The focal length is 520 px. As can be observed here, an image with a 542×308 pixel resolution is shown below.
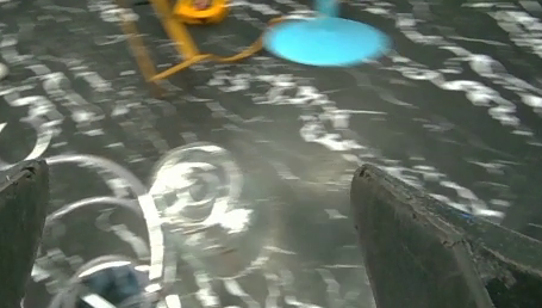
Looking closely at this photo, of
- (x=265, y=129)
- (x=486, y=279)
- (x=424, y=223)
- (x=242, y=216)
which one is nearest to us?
(x=486, y=279)

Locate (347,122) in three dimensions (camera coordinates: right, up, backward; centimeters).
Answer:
(8.7, 3.8, -61.4)

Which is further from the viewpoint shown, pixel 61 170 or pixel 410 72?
pixel 410 72

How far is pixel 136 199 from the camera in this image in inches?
22.73

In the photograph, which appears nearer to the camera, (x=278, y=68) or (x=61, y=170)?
(x=61, y=170)

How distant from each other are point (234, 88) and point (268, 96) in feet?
0.14

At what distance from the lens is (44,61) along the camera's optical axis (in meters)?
0.66

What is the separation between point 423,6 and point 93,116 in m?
0.44

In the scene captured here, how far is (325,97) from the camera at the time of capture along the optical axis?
62.7 cm

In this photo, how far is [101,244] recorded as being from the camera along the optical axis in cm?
55.7

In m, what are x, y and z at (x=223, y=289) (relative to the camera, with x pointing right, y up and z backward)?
(-0.051, -0.138, -0.540)

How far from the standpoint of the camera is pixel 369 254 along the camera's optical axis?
143 millimetres

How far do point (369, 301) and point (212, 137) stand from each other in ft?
0.80

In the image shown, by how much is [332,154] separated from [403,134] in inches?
3.28

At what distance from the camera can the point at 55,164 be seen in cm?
59.5

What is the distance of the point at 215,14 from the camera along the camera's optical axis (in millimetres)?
666

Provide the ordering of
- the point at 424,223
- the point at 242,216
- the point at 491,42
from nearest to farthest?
the point at 424,223
the point at 242,216
the point at 491,42

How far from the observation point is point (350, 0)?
0.68 meters

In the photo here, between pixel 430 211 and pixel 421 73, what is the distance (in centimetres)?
55.9

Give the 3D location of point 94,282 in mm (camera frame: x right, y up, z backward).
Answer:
(-188, -136, -539)

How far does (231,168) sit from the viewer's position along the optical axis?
1.958 feet

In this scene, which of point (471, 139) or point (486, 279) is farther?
point (471, 139)

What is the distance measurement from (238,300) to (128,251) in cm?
13.0
